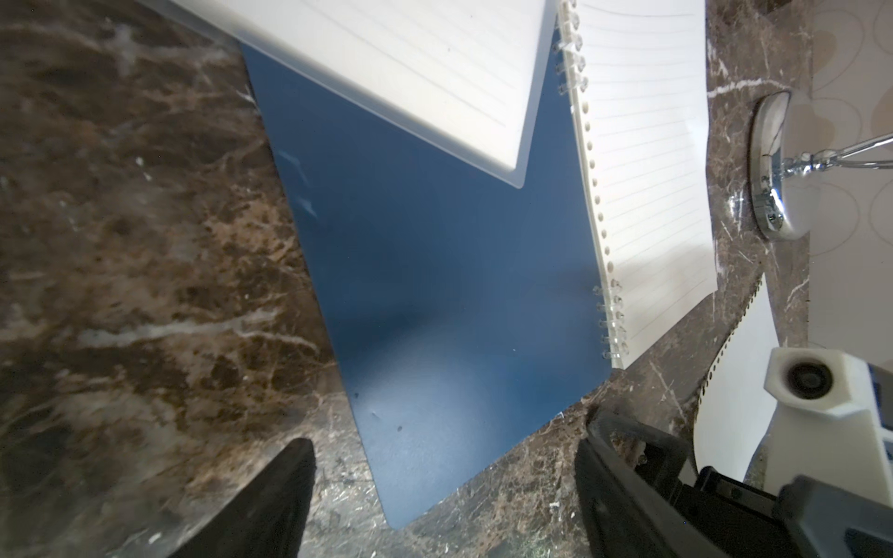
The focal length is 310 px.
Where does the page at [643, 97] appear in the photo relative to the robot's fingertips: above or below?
above
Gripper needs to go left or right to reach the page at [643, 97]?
right
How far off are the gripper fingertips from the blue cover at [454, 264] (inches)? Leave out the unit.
2.8
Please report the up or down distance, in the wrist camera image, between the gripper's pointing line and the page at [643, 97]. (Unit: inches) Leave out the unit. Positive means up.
+3.7
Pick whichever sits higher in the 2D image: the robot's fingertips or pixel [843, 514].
the robot's fingertips
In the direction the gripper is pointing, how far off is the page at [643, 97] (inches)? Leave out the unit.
7.0
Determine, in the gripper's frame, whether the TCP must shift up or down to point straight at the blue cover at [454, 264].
up
